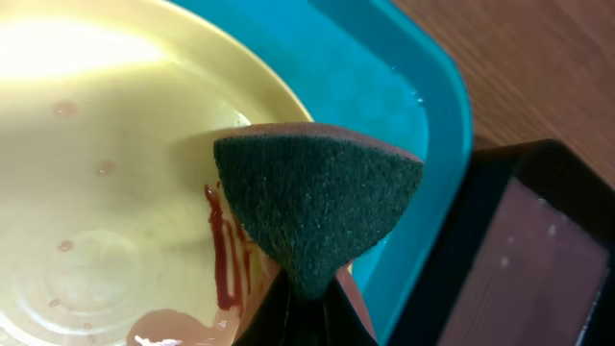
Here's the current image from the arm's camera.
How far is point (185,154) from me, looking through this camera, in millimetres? 114 millimetres or so.
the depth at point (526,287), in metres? 0.200 metres from the camera.
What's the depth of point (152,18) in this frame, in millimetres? About 102 millimetres.
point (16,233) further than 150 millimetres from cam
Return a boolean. False
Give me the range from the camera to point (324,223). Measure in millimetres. That's 77 millimetres.
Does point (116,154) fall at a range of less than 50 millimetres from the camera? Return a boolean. False
